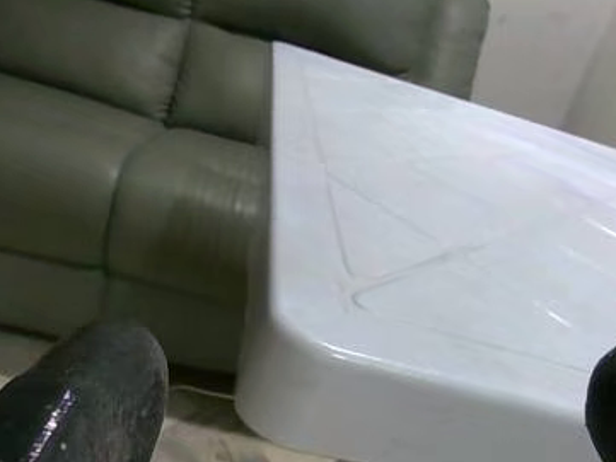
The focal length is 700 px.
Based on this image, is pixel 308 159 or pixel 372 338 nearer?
pixel 372 338

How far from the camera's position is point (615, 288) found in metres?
0.399

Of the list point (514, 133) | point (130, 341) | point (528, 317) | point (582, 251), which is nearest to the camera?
point (130, 341)

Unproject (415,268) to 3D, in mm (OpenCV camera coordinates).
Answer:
(52, 19, 334)

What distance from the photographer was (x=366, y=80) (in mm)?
811

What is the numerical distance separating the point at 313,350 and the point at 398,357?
0.107 ft

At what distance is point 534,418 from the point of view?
24.6 centimetres

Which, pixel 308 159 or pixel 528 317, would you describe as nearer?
pixel 528 317

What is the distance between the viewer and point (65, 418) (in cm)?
7.0

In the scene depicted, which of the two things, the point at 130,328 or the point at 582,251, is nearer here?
the point at 130,328

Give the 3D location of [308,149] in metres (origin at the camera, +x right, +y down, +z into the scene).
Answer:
(0.001, -0.055, 0.482)

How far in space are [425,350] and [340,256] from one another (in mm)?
75

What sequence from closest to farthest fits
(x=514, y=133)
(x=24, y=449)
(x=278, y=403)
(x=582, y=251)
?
(x=24, y=449) < (x=278, y=403) < (x=582, y=251) < (x=514, y=133)

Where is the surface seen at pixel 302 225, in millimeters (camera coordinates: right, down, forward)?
(-2, -2, 338)

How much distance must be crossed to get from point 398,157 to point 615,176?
339mm

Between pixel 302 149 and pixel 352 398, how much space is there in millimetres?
264

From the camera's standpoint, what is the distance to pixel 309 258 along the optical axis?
30.4cm

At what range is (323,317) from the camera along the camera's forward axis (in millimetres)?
256

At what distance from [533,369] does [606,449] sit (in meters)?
0.185

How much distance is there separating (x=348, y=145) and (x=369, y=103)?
0.172 metres

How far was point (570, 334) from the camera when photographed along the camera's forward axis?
1.036ft

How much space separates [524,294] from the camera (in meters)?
0.348

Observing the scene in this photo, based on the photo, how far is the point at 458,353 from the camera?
26.4 cm
